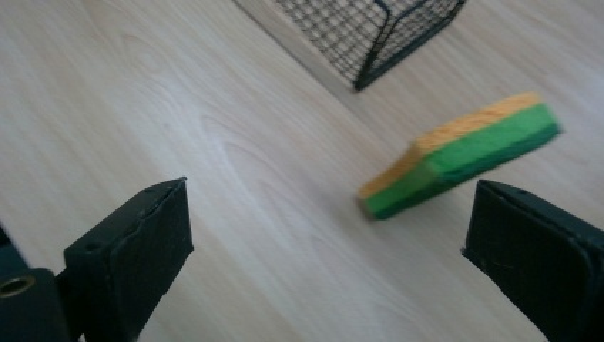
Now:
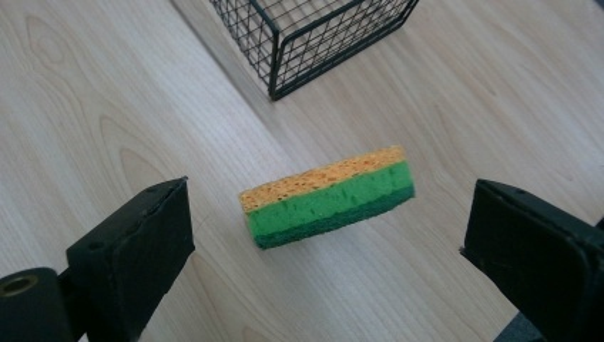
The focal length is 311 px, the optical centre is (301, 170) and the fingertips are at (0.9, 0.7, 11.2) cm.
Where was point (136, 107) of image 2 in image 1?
[233, 106]
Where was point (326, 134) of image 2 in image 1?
[409, 118]
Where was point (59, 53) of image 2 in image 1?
[155, 64]
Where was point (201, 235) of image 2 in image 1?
[315, 217]
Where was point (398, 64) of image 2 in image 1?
[456, 54]
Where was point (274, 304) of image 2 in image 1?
[398, 279]
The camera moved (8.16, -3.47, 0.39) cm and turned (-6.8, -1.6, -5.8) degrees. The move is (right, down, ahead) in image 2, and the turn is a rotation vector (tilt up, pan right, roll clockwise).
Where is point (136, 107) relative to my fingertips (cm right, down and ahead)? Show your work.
Same point in image 1: (233, 106)
Lens distortion: small
Without the rotation = (233, 106) rotated by (6.8, 1.6, 5.8) degrees = (249, 61)
Disparity in x = 249 − 136 = 113 px
Pixels from centre = 249 − 301 = -52 px
Depth = (focal length × move right − pixels from centre × move ahead) ÷ disparity = (311 × 8.16 − (-52) × 0.39) ÷ 113 = (2537.76 − (-20.28)) ÷ 113 = 2558.04 ÷ 113 = 22.6 cm
Right of the camera ≈ -12.1 cm
Down from the camera ≈ -4.6 cm
Offset = (right, down, depth) − fingertips = (-12.1, -4.6, 22.6) − (0.9, 0.7, 11.2) = (-13.0, -5.3, 11.4) cm
Between the fingers? no
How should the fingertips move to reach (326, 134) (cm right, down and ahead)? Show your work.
Same point in image 1: (409, 118)
Lens distortion: small
Without the rotation = (409, 118) rotated by (6.8, 1.6, 5.8) degrees = (429, 91)
Disparity in x = 429 − 326 = 103 px
Pixels from centre = 429 − 301 = 128 px
Depth = (focal length × move right − pixels from centre × move ahead) ÷ disparity = (311 × 8.16 − 128 × 0.39) ÷ 103 = (2537.76 − 49.92) ÷ 103 = 2487.84 ÷ 103 = 24.2 cm
Right of the camera = (x − centre x) × depth ÷ focal length = (326 − 301) × 24.2 ÷ 311 = 1.9 cm
Down from the camera = (y − centre y) × depth ÷ focal length = (134 − 170) × 24.2 ÷ 311 = -2.8 cm
Offset = (right, down, depth) − fingertips = (1.9, -2.8, 24.2) − (0.9, 0.7, 11.2) = (1.0, -3.5, 13.0) cm
Between the fingers? no
